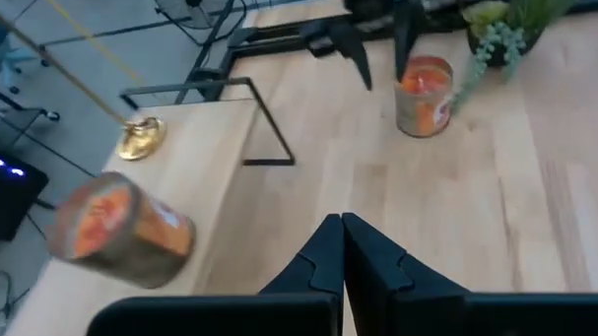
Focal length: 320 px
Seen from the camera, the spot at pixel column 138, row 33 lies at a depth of 295.6 cm.
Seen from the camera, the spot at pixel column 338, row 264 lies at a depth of 6.9 cm.
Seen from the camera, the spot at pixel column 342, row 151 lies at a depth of 49.6 cm.
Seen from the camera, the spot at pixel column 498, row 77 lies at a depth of 47.8 cm.
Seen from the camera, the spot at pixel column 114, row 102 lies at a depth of 242.4 cm.
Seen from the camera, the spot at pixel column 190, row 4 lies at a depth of 230.9 cm.
